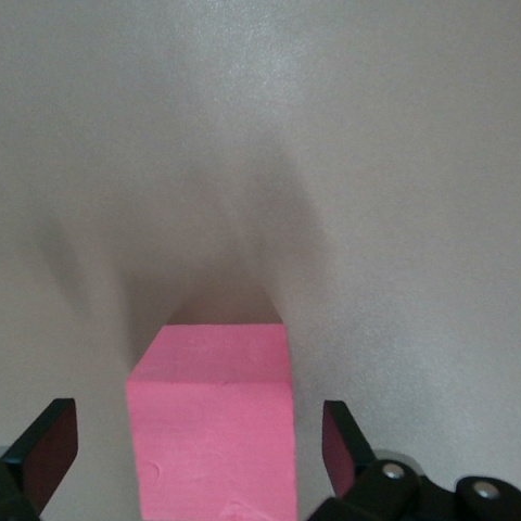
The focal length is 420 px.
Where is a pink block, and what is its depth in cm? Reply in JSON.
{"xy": [208, 390], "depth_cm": 14.8}
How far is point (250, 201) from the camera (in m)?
0.191
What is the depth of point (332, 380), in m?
0.205
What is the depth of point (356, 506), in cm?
8.6
